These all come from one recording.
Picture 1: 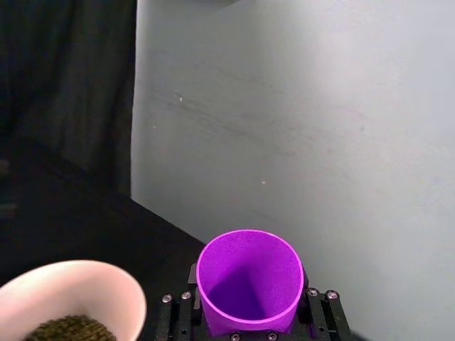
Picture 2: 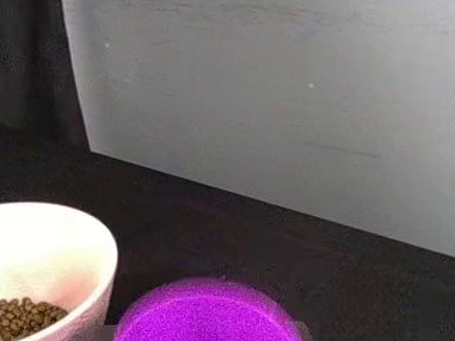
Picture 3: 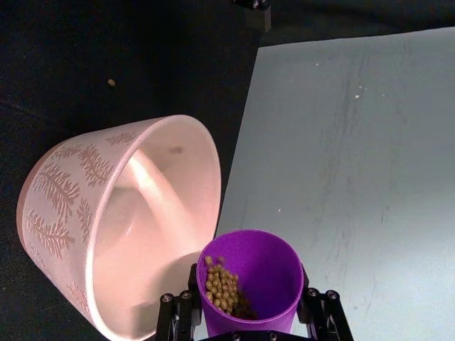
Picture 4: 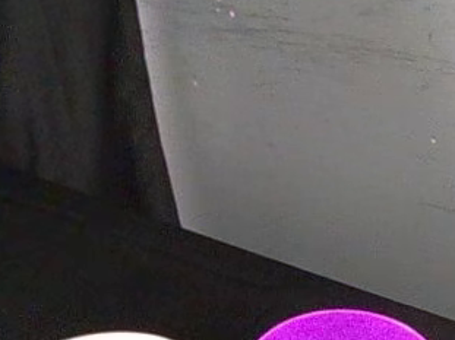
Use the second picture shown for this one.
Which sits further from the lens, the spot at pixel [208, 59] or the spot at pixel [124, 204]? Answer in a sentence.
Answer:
It's the spot at pixel [208, 59].
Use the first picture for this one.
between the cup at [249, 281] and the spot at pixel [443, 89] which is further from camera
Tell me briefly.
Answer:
the spot at pixel [443, 89]
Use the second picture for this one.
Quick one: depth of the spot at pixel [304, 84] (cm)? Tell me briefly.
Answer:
Roughly 72.4 cm.
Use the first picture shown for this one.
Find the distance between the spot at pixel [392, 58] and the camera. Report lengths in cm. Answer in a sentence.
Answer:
The camera is 56.9 cm from the spot at pixel [392, 58].
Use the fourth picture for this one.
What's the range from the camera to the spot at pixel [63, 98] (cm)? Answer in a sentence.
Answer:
That's 96.8 cm.
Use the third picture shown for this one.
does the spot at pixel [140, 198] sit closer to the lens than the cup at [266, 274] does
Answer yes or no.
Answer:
No
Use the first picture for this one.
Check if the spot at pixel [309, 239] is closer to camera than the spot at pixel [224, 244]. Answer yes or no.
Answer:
No
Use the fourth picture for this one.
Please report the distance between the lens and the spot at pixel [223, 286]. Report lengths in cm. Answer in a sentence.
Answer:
The spot at pixel [223, 286] sits about 51.4 cm away.
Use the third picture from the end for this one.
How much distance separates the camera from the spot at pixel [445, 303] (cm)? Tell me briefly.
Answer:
Around 34.1 cm.
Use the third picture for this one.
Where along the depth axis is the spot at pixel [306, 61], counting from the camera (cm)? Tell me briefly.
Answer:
Estimated at 78.0 cm.
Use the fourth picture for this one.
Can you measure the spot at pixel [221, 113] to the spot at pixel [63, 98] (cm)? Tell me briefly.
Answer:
~25.5 cm
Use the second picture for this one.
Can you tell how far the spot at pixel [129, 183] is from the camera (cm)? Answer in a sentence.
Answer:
I'd estimate 48.8 cm.
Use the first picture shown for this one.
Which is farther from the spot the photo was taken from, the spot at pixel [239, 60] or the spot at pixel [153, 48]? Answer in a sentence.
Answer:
The spot at pixel [153, 48] lies farther out.
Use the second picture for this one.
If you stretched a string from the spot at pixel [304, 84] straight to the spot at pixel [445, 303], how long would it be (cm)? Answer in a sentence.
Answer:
It's about 44.3 cm.
